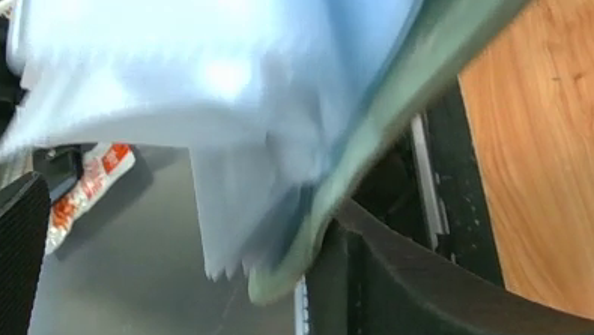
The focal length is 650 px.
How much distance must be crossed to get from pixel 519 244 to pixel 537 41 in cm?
18.2

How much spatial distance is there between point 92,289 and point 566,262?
0.454 metres

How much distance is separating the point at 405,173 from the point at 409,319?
1.618 ft

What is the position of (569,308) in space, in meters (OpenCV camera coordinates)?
(0.174, 0.090, 0.462)

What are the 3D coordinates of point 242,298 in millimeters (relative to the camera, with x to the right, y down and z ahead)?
(-50, 115, 585)

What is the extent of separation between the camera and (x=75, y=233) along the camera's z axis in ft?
2.427

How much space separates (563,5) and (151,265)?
0.450 m

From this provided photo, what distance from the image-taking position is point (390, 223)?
0.543 metres

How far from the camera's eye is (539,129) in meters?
0.530

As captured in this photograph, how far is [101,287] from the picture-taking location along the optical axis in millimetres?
676

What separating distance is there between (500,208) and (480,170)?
1.43 inches

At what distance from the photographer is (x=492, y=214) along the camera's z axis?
51.8 cm

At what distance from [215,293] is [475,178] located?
0.248 meters

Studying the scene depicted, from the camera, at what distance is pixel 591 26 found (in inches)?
21.71

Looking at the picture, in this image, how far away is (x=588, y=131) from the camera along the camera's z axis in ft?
1.682

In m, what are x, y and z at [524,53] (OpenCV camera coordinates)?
(0.189, -0.098, 0.571)

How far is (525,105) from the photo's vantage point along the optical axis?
54.7 cm

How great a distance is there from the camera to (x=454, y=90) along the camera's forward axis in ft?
1.945
